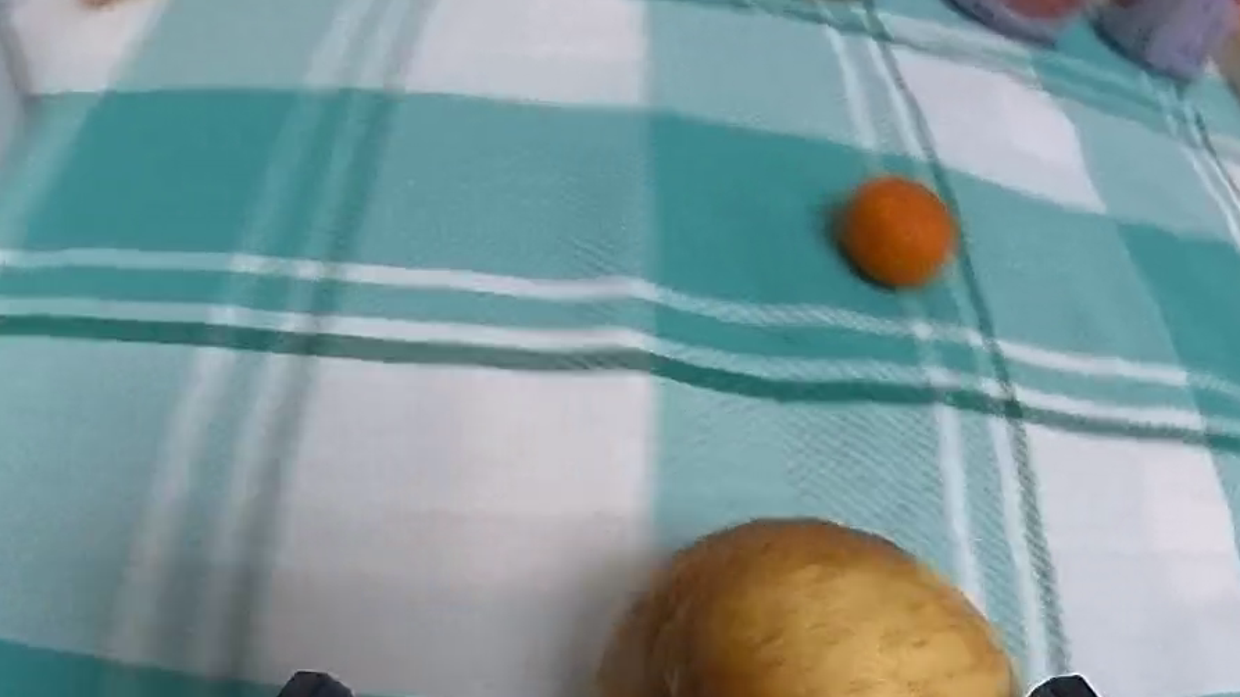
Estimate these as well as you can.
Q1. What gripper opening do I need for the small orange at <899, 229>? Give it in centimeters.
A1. ~3.1 centimeters.

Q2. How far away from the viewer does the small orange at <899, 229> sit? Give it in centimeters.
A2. ~21.5 centimeters.

